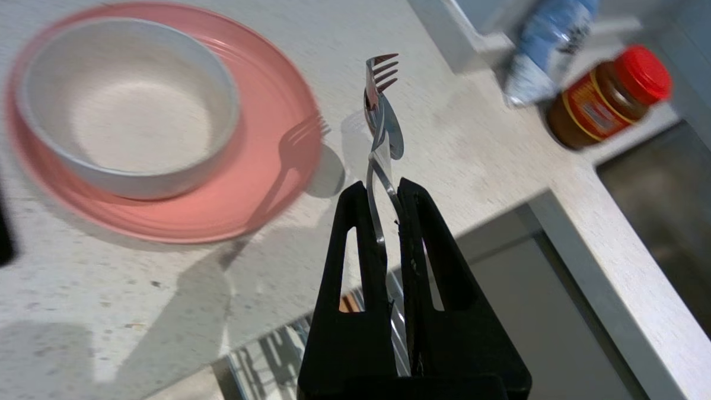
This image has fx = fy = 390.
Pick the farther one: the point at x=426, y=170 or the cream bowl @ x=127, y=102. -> point at x=426, y=170
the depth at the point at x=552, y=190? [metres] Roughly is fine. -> 0.45
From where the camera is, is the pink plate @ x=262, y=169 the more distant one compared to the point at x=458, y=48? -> No
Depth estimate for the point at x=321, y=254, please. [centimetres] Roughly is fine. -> 30
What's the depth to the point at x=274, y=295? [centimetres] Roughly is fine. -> 27
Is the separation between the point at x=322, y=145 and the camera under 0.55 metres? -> Yes
